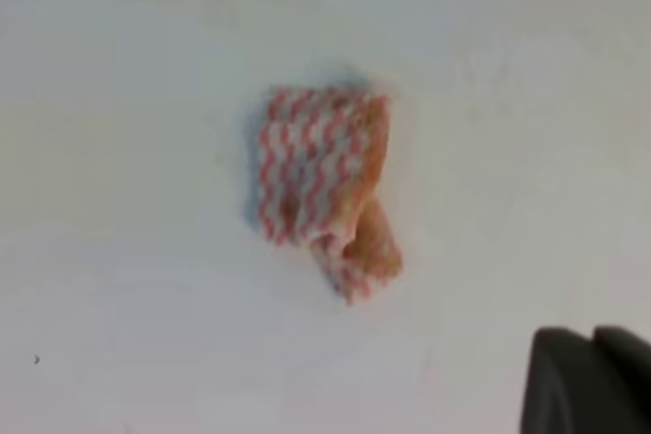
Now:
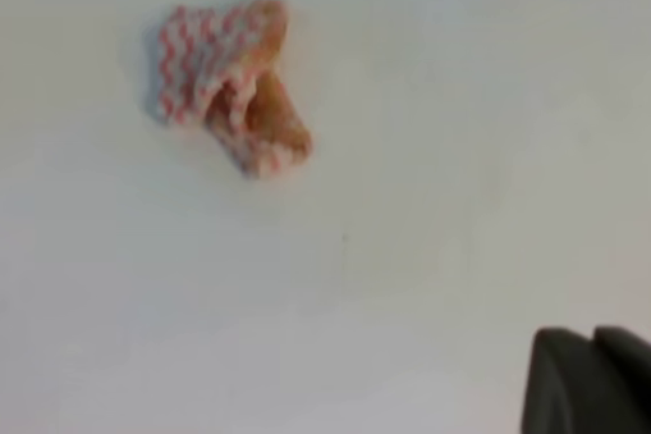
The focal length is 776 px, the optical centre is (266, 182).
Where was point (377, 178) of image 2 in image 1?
[461, 306]
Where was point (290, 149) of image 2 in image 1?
[382, 277]
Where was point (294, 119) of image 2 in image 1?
[388, 242]
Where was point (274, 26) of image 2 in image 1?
[376, 146]
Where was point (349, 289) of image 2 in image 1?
[424, 423]
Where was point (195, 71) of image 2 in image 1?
[294, 186]
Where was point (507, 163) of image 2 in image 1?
[588, 293]
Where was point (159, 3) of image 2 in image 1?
[263, 99]
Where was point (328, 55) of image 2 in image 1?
[426, 161]
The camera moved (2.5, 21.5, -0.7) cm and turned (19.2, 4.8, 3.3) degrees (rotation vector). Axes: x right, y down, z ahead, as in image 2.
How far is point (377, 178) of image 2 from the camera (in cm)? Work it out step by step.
In image 1: (461, 306)
Lens distortion: small
Without the rotation = (461, 306) rotated by (-19.2, -4.8, -3.3) degrees = (427, 583)
Shift in y = 583 − 178 = 405 px
Pixels from centre = 583 − 182 = 401 px
Depth = (focal length × move down − pixels from centre × move ahead) ÷ shift = (776 × 21.5 − 401 × (-0.7)) ÷ 405 = (16684 − (-280.7)) ÷ 405 = 16964.7 ÷ 405 = 41.9 cm
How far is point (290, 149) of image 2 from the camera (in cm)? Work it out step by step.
In image 1: (382, 277)
Lens distortion: small
Without the rotation = (382, 277) rotated by (-19.2, -4.8, -3.3) degrees = (338, 555)
Shift in y = 555 − 149 = 406 px
Pixels from centre = 555 − 182 = 373 px
Depth = (focal length × move down − pixels from centre × move ahead) ÷ shift = (776 × 21.5 − 373 × (-0.7)) ÷ 406 = (16684 − (-261.1)) ÷ 406 = 16945.1 ÷ 406 = 41.7 cm
